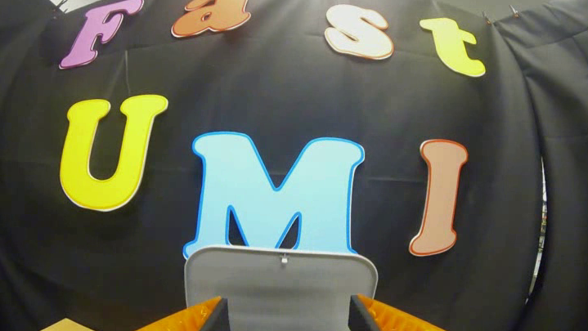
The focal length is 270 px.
Checking: how far is pixel (424, 294) from my camera right now? 49.1 cm
How much distance separates the camera from pixel (470, 31)? 59.3 cm
How far away from the viewer does pixel (88, 197) sit? 45.0 cm
Compared with pixel (112, 24), is pixel (329, 324) closer to the camera? Return a boolean. true
Estimate depth: pixel (336, 228). 46.5 cm
Estimate the camera's range to pixel (447, 105). 53.9 cm
